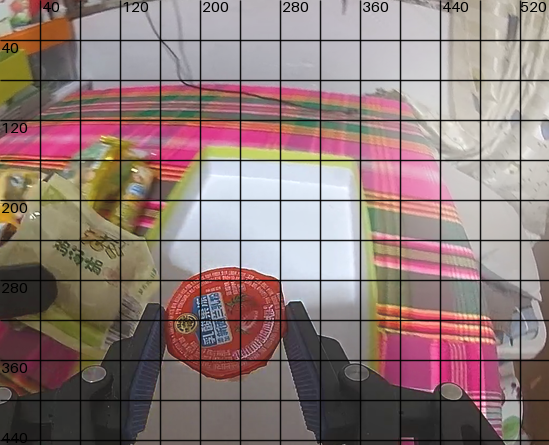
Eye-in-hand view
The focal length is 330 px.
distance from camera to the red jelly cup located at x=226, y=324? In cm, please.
approximately 11.3 cm

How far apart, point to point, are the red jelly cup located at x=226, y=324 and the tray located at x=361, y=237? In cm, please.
approximately 15.3 cm

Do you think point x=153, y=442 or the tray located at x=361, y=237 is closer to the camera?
point x=153, y=442

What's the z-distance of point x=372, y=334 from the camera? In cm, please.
approximately 16.9 cm

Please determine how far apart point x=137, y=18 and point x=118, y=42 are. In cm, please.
approximately 9.8 cm

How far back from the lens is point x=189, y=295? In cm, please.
approximately 12.2 cm

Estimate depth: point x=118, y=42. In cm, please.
approximately 73.2 cm

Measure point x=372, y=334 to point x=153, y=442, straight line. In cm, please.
approximately 13.6 cm

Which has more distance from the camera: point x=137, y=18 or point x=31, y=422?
point x=137, y=18

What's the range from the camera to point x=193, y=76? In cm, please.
approximately 77.2 cm

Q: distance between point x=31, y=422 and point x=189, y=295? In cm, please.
approximately 7.8 cm

